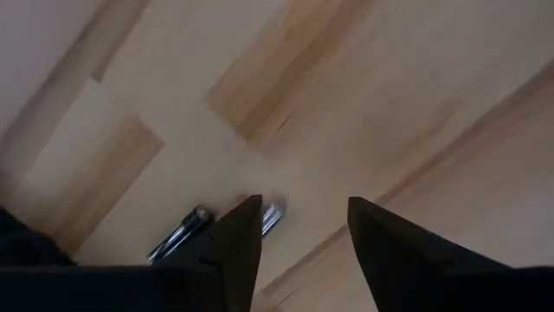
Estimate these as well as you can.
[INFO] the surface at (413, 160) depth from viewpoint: 13.1 centimeters
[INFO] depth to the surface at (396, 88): 12.1 centimeters
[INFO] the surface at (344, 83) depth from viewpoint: 12.2 centimeters
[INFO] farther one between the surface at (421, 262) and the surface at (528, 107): the surface at (528, 107)
